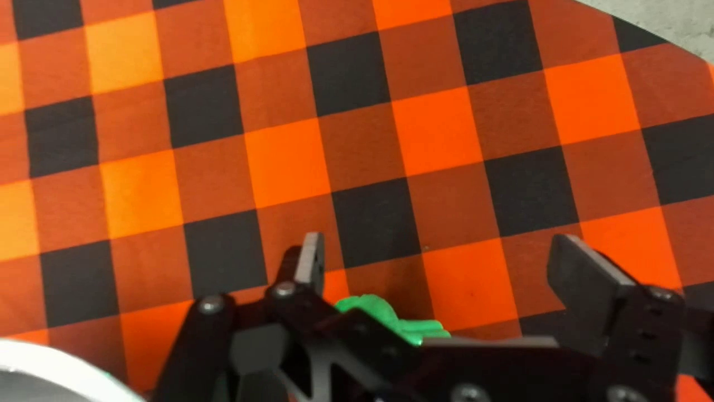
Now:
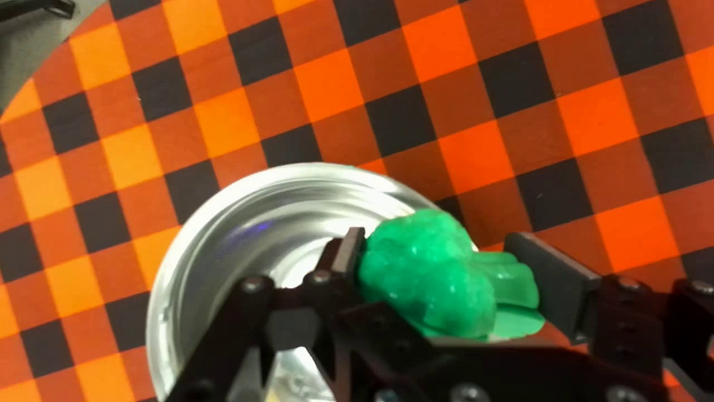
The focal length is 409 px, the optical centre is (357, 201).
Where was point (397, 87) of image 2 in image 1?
[226, 208]
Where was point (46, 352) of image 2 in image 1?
out of view
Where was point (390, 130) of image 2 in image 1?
[210, 262]
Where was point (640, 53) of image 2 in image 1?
[522, 211]
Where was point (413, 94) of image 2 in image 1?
[245, 219]
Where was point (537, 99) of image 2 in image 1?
[396, 249]
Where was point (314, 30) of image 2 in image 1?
[134, 120]
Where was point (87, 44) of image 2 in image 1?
out of view
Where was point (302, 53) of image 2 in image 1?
[114, 146]
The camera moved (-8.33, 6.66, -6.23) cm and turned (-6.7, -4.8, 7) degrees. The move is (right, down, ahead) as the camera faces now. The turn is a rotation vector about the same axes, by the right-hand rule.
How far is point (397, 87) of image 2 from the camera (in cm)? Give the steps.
Same point in image 1: (226, 208)
Lens distortion: small
With the camera's turn undone = (226, 208) rotated by (6.7, 4.8, -7) degrees = (261, 174)
Shift in x = 261 - 397 = -136 px
Pixels from centre = 261 - 357 = -96 px
Depth = (focal length * move right - pixels from centre * move ahead) / shift = (409 * (-8.33) - (-96) * (-6.23)) / (-136) = (-3406.97 - 598.08) / (-136) = -4005.05 / (-136) = 29.4 cm
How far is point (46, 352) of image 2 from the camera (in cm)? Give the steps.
Same point in image 1: out of view, so can't triangulate
Estimated depth ~ 34.5 cm
